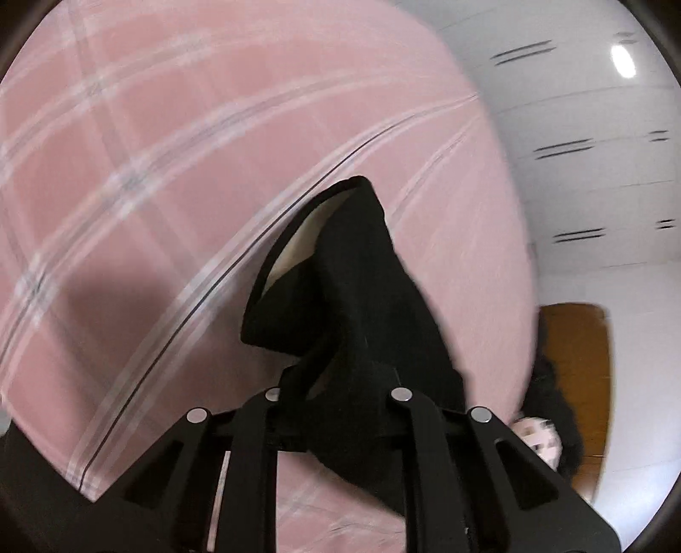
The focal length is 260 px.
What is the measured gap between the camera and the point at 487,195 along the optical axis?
626 millimetres

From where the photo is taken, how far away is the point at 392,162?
29.3 centimetres

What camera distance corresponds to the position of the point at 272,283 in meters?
0.158

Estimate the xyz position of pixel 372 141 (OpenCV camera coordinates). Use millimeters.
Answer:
(36, -155, 270)

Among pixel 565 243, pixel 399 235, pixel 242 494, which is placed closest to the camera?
pixel 242 494

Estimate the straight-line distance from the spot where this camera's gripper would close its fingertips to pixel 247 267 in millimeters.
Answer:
79

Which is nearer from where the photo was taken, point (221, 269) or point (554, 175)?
point (221, 269)

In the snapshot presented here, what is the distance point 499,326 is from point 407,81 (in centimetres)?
61.4

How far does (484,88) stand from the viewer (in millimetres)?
1307

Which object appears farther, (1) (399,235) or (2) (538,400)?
(2) (538,400)

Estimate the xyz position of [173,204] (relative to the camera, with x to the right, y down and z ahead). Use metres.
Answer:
(-0.099, -0.043, 0.130)

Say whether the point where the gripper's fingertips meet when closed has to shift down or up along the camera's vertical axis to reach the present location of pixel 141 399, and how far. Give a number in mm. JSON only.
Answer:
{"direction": "down", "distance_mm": 34}

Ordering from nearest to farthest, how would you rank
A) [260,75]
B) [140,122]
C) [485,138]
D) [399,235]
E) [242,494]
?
1. [242,494]
2. [140,122]
3. [260,75]
4. [399,235]
5. [485,138]

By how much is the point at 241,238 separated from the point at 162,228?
0.172 ft

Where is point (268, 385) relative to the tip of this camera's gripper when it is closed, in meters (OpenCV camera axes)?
(-0.048, 0.038, 0.031)

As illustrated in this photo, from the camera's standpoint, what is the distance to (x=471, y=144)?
1.996ft

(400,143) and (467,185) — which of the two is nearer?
(400,143)

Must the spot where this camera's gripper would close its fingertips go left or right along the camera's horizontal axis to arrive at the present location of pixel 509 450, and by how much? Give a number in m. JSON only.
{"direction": "right", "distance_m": 0.046}

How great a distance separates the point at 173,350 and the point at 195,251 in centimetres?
5.9

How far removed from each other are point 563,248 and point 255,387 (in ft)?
8.416

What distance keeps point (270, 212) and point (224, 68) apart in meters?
0.133

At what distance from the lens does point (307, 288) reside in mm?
159

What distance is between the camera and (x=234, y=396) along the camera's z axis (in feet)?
0.476

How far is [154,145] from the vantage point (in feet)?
0.388

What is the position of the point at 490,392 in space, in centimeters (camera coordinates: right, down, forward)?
(39.6, 30.3, 56.2)

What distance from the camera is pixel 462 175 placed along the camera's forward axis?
47.8 centimetres

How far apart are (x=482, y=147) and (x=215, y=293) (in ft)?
2.938
